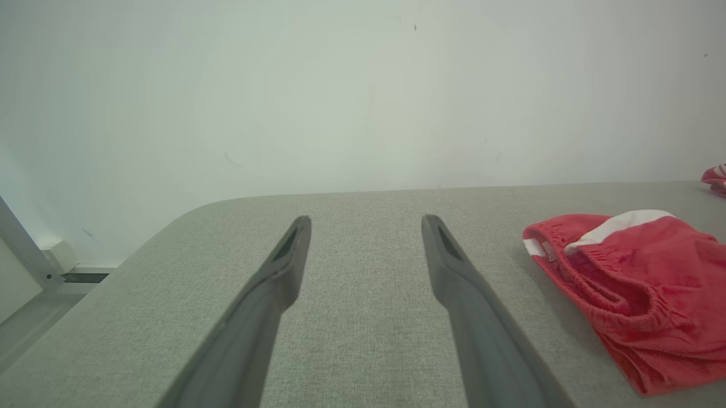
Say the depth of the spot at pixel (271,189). 653 mm
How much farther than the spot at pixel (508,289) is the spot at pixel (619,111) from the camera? 289 mm
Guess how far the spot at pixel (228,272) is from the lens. 304 mm
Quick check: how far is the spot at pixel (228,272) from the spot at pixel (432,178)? 467 mm
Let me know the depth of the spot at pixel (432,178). 624 mm
